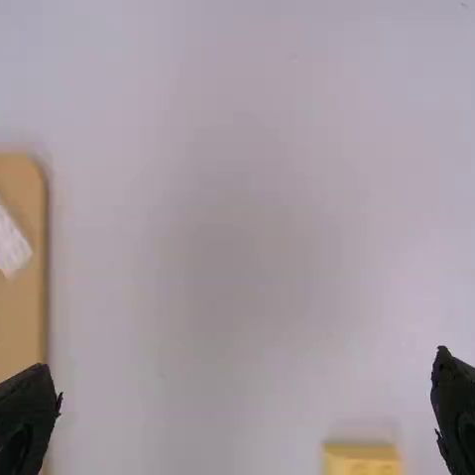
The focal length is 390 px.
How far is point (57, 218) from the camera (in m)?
0.312
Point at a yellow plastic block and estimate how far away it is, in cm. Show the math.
Position in the image: (344, 459)
Endpoints: (324, 459), (399, 459)
Apparent span = 399 - 324 = 75 px
True span ≈ 4.7 cm
Depth = focal length · true span / apparent span = 390 · 4.7 / 75 = 24.4 cm
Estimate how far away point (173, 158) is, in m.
0.294
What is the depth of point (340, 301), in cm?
26.5
